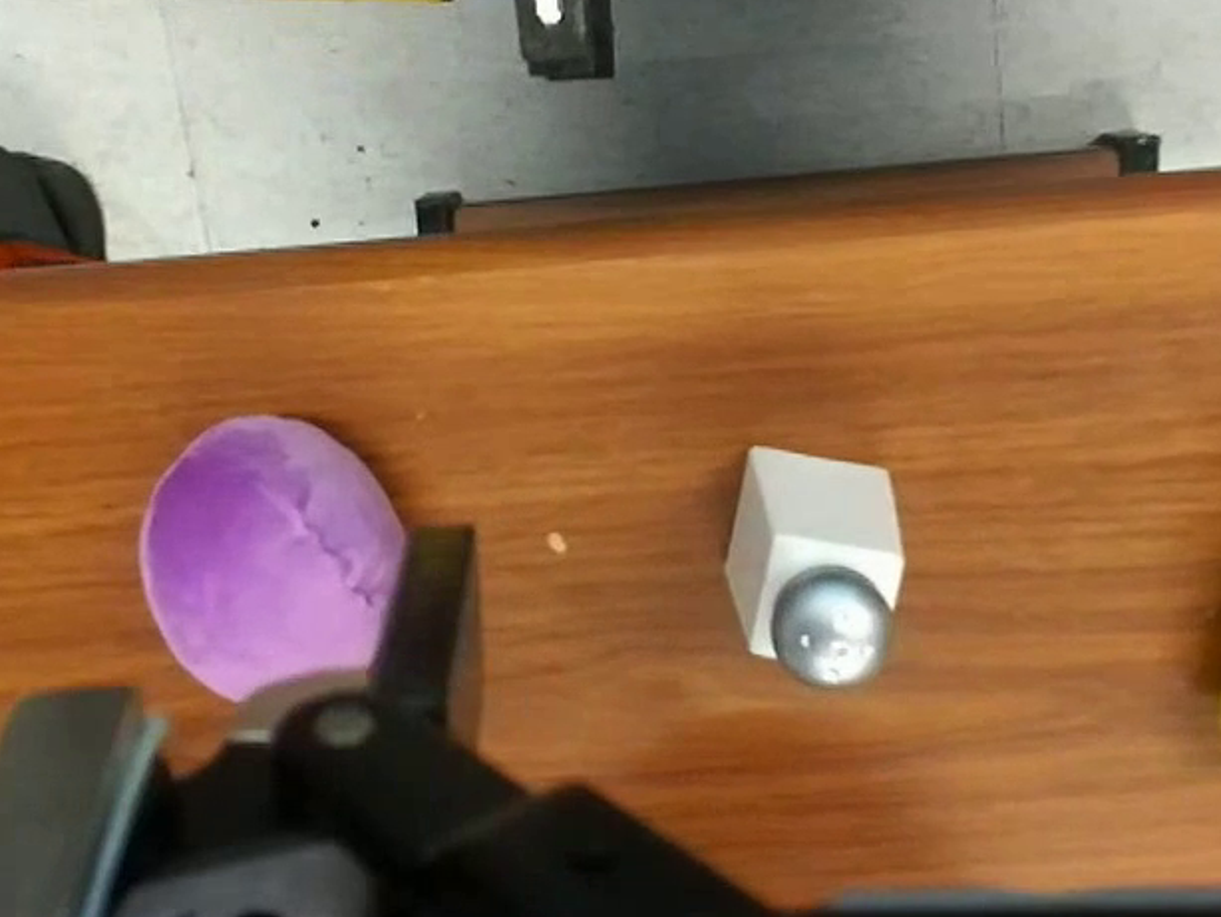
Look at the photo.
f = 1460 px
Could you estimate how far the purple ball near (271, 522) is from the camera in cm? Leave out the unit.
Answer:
32.3
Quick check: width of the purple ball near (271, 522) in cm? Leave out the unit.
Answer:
5.8
